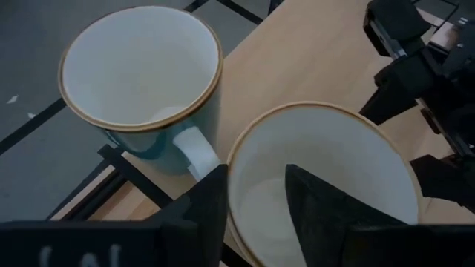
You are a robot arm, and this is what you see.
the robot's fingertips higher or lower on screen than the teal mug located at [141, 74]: lower
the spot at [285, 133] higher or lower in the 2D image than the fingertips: higher
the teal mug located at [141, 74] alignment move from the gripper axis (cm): 6.7 to the left and 4.1 up
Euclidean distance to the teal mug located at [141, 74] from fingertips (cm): 9.0
